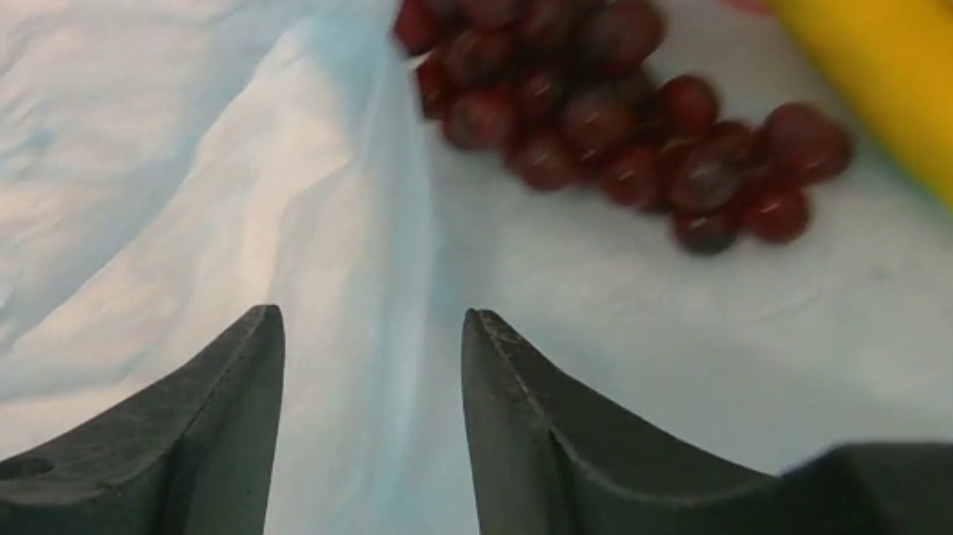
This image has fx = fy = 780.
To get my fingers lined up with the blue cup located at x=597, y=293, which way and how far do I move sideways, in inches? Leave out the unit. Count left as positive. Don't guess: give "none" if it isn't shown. none
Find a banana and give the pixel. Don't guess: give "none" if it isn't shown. x=914, y=70
